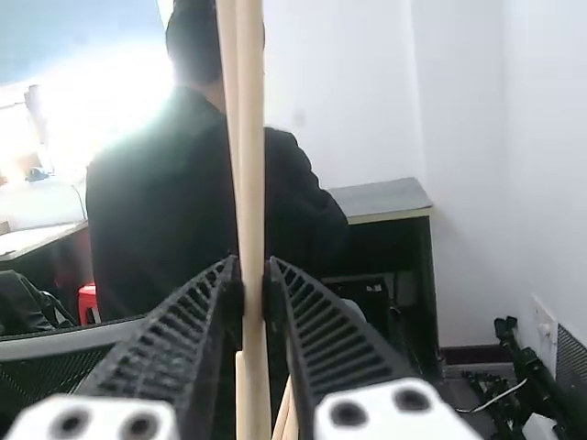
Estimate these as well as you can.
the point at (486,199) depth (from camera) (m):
1.34
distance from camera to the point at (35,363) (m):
0.38
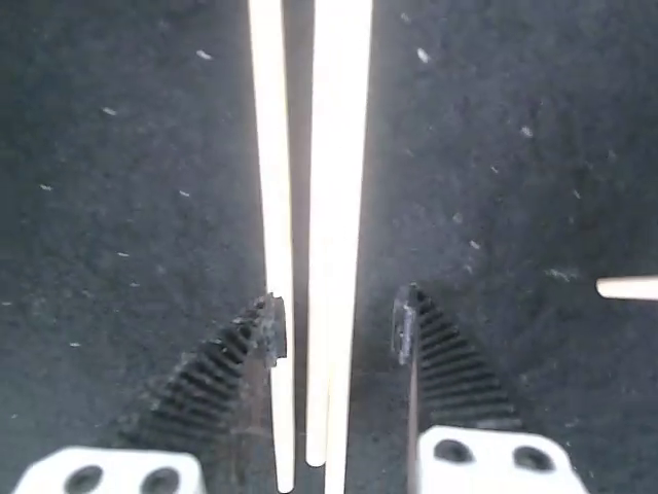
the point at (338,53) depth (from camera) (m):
0.11
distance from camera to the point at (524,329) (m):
0.15
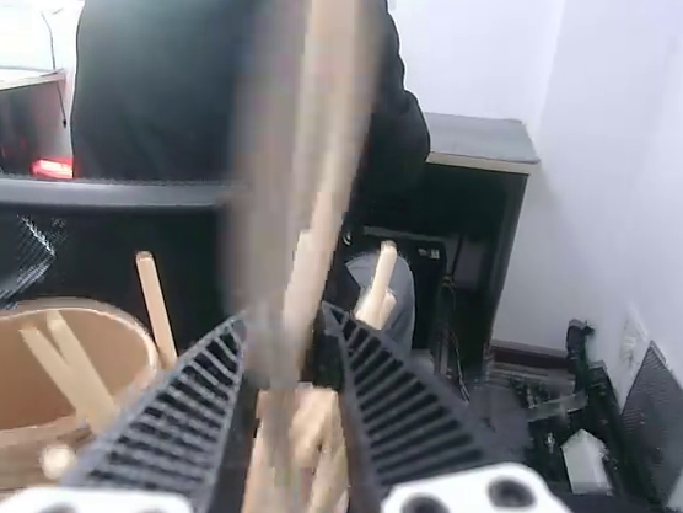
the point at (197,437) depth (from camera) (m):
0.09
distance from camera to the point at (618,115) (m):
1.24
